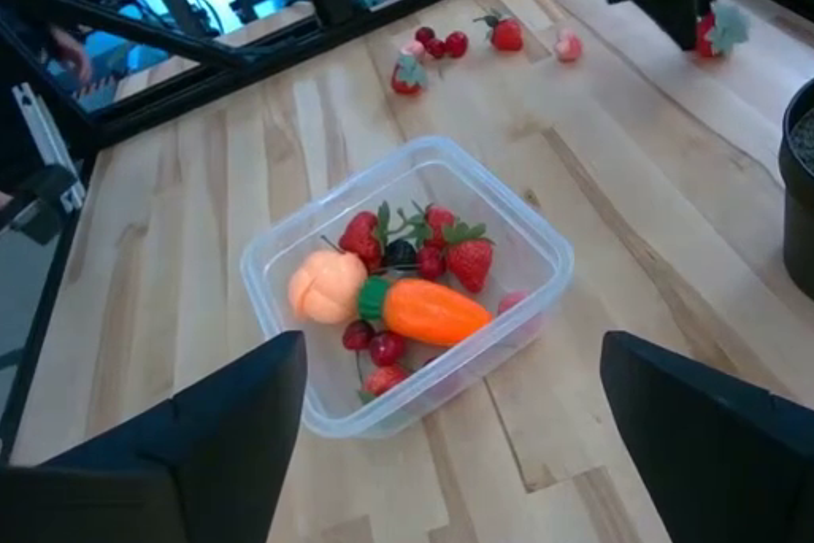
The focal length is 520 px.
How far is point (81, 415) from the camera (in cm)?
39.3
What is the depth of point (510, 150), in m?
0.437
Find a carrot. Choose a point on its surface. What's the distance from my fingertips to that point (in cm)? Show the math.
Where the fingertips would meet: at (470, 354), depth ≈ 10.9 cm
Carrot: at (424, 308), depth ≈ 31.8 cm
Ahead = object depth - fingertip depth = 31.8 - 10.9 = 20.9 cm
Right of the fingertips ≈ -0.8 cm
Down from the fingertips ≈ 0.7 cm
Straight-line distance = √(ahead² + right² + down²) = √(20.9² + (-0.8)² + 0.7²) = 20.9 cm
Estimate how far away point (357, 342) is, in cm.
32.4
